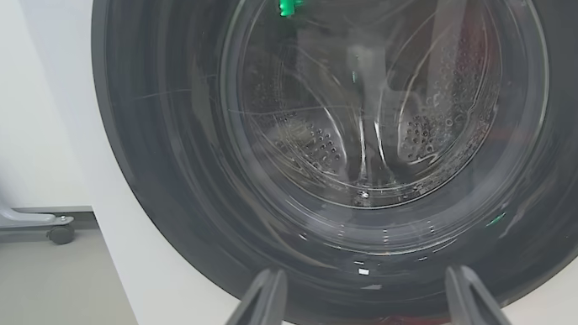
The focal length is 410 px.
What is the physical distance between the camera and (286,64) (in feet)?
1.238

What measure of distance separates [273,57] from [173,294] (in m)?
0.264

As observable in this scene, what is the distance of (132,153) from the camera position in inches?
13.31

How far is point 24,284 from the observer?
89.9 cm

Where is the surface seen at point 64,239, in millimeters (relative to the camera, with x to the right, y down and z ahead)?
(-533, 189, 1055)

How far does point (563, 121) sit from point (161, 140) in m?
0.331

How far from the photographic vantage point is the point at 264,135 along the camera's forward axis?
0.389m

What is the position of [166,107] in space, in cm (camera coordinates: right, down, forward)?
(-9.0, -4.0, 34.0)

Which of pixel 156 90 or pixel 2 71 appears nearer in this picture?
pixel 156 90

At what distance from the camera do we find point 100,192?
1.322 feet

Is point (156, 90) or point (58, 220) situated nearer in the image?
point (156, 90)

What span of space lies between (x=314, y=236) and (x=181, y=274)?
14.4 centimetres

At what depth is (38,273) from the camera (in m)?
0.931

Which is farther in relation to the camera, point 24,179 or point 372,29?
point 24,179

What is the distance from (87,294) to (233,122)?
66.4 cm

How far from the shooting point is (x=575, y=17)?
298mm

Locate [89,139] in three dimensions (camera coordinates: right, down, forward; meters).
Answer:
(-0.166, -0.017, 0.385)

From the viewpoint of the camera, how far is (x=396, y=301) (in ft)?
1.275

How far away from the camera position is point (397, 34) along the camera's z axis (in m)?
0.365

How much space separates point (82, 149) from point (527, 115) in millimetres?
393

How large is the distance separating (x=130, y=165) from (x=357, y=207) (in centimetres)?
21.1
